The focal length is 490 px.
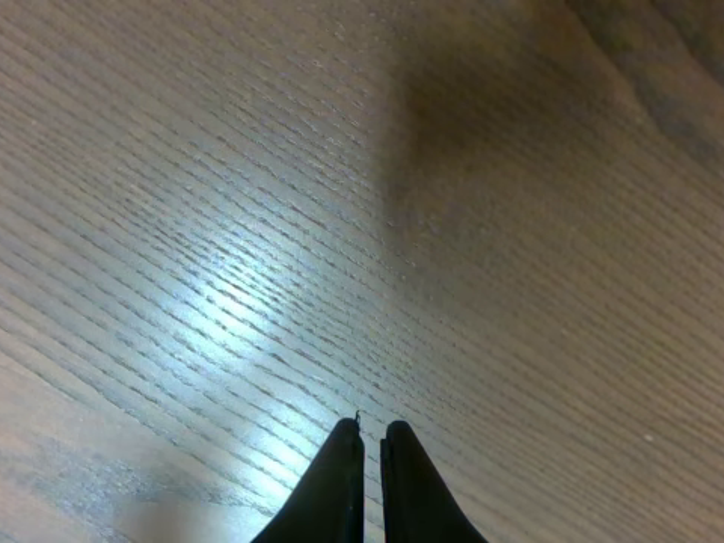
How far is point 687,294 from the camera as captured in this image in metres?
0.16

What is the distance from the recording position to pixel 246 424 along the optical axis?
17.6cm

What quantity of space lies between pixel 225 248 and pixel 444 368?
83mm

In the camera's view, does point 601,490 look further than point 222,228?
Yes

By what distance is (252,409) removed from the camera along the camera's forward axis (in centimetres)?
17.4

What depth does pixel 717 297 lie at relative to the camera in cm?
15.7

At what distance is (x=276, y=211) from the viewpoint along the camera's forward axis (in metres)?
0.15

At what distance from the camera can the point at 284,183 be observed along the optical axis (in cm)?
15.1

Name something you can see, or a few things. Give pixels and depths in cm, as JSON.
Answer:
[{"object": "table", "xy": [190, 227], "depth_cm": 15.6}]

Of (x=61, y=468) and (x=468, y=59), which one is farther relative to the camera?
(x=61, y=468)

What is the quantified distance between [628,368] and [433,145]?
0.334ft

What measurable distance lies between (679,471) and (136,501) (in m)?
0.20

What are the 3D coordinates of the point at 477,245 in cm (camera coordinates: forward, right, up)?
(15.5, 3.7, 0.8)

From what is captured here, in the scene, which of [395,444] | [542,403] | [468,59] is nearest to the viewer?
[395,444]

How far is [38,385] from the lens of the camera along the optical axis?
6.85 inches

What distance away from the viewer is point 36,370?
0.17m

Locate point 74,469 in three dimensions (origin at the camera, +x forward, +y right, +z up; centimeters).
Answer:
(18.4, -10.7, -7.4)

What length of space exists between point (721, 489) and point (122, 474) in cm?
22.4
